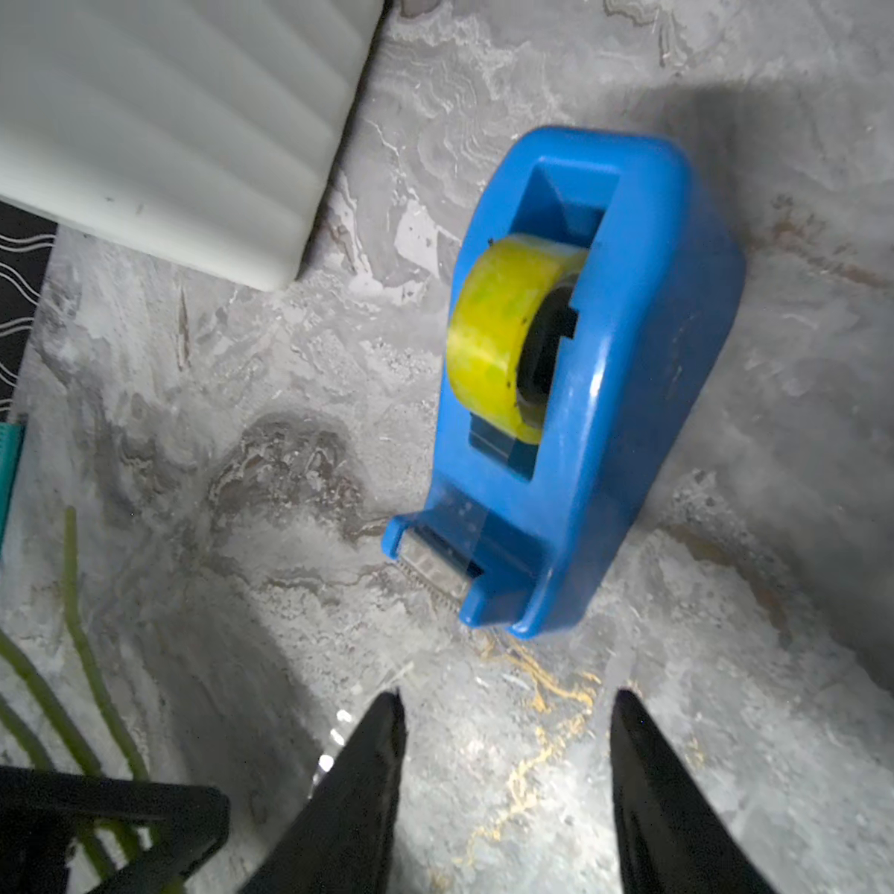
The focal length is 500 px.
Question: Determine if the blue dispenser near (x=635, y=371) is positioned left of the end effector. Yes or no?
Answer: no

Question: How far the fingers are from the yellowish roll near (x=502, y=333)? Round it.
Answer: about 7 cm

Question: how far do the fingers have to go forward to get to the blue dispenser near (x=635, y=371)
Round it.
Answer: about 4 cm

